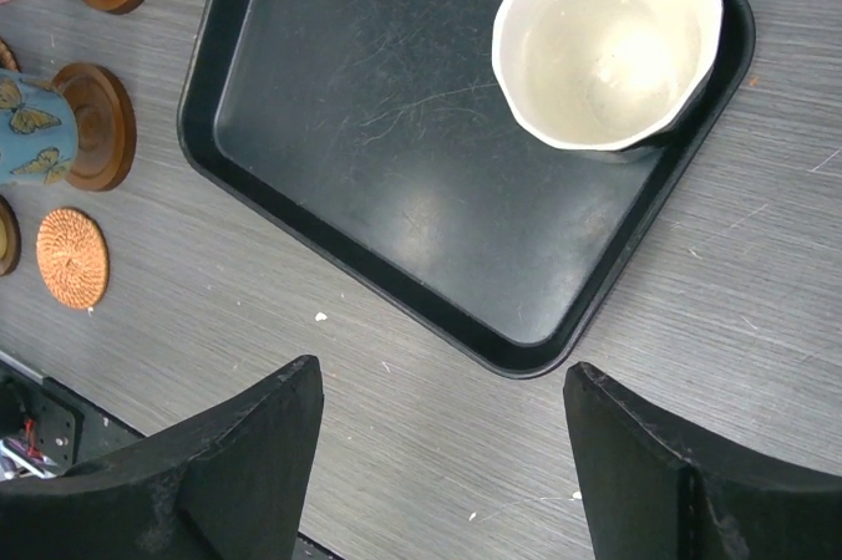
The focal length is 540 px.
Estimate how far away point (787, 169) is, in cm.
27.7
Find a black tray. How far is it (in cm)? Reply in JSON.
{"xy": [348, 125], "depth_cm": 37.6}
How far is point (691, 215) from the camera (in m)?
0.299
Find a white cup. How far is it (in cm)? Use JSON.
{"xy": [600, 61], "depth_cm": 29.1}
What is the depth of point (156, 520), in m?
0.067
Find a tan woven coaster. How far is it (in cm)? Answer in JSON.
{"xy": [72, 249], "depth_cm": 51.3}
